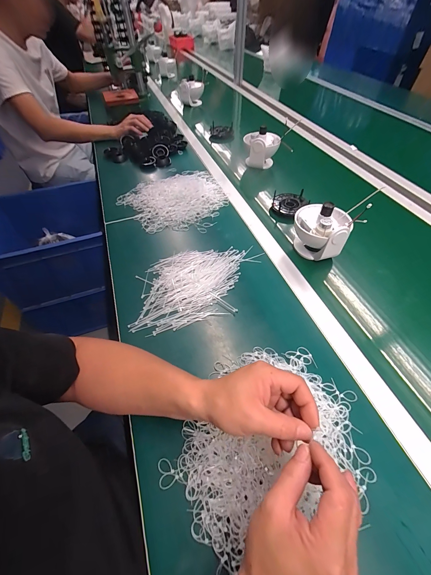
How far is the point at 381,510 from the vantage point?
0.291 metres

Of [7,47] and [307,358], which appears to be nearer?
[307,358]

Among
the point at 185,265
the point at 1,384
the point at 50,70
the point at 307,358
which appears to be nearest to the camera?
the point at 1,384

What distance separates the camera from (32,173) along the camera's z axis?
112.8 centimetres

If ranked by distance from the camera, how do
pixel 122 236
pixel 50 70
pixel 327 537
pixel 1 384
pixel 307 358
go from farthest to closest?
pixel 50 70 → pixel 122 236 → pixel 307 358 → pixel 1 384 → pixel 327 537

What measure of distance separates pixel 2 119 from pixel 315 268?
4.075 feet

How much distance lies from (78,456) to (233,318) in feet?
0.966

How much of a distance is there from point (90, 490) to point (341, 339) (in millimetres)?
578

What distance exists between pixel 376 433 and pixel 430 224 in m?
0.579

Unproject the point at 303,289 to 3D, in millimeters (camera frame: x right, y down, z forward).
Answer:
(232, 4, 649)

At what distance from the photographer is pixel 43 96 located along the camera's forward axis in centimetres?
99.0

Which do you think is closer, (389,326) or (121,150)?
(389,326)

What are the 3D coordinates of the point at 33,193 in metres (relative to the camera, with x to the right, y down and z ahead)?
(-0.761, -0.394, 1.036)

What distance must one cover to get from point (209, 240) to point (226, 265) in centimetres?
8.9

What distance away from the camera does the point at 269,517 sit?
0.211 meters

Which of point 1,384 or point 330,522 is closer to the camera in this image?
point 330,522

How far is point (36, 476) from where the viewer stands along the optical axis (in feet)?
0.740

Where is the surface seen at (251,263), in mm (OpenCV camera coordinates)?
(80, -53, 547)

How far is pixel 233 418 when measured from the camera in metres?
0.252

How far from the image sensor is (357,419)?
35.2 centimetres

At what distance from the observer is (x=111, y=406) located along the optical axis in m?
0.335

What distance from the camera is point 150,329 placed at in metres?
0.452

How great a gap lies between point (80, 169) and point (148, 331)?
104.0 centimetres
